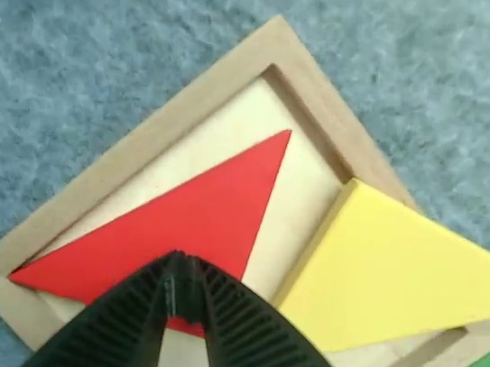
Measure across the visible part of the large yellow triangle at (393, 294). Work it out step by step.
Real size ~ 5.1 cm
Opposite edges: (307, 247), (454, 327)
Apparent size = sqrt((454 - 307)**2 + (327 - 247)**2) = 167 px
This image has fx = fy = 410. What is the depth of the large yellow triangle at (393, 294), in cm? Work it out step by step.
Depth = focal length * real size / apparent size = 410 * 5.1 / 167 = 12.5 cm
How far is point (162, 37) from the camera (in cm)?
12.3
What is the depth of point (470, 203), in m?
0.129
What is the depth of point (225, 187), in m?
0.124
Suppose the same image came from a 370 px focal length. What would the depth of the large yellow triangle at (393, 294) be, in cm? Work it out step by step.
Depth = focal length * real size / apparent size = 370 * 5.1 / 167 = 11.3 cm
